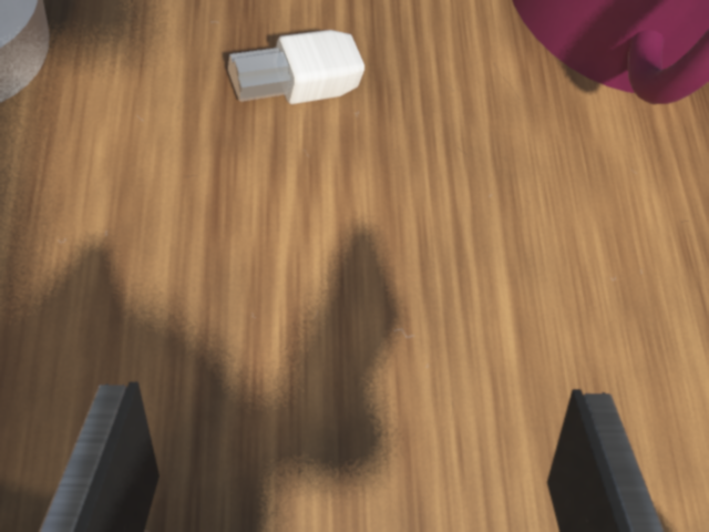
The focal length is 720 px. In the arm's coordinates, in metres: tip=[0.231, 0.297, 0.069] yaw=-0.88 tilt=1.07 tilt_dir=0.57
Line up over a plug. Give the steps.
Plug: at (299, 68)
Spot straight below the gripper: (292, 483)
Offset right in the image ≈ -0.006 m
Offset up in the image ≈ 0.112 m
Image right, in the arm's axes = (cos(yaw), sin(yaw)) = (cos(-0.88), sin(-0.88)) = (0.637, -0.771)
Image up, in the arm's axes = (-sin(yaw), cos(yaw)) = (0.771, 0.637)
Move = offset right × image right + offset up × image up = -0.006 × (0.637, -0.771) + 0.112 × (0.771, 0.637) = (0.083, 0.076) m
Target = tip + move = (0.231, 0.297) + (0.083, 0.076) = (0.314, 0.373) m
Length of the move = √(0.083² + 0.076²) = 0.113 m
Lined up before moving (within 0.02 m)? 0.113 ≥ 0.02, so no
